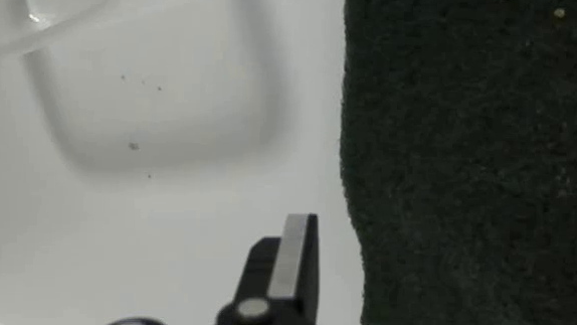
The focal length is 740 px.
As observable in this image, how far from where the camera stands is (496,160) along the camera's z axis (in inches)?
8.42

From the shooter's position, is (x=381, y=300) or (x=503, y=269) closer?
(x=503, y=269)

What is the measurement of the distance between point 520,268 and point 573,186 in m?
0.04

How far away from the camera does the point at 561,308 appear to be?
21.9 cm

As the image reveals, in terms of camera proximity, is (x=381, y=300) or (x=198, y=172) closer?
(x=381, y=300)

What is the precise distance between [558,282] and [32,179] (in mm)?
319

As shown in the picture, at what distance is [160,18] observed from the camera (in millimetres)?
321

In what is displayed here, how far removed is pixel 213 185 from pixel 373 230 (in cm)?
9.8

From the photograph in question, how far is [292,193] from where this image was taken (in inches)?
12.02

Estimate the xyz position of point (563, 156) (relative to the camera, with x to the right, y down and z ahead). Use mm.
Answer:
(77, -2, 199)

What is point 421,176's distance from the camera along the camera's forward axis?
23.7 centimetres

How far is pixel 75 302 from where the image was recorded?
0.46 meters

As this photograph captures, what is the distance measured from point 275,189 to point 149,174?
0.268 feet

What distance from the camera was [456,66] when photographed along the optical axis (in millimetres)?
219

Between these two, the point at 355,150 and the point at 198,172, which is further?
the point at 198,172

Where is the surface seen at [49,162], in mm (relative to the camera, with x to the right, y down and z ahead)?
(-128, 0, 421)

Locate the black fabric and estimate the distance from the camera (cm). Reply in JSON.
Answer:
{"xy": [538, 135], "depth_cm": 20.3}

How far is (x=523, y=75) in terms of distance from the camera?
20.4cm
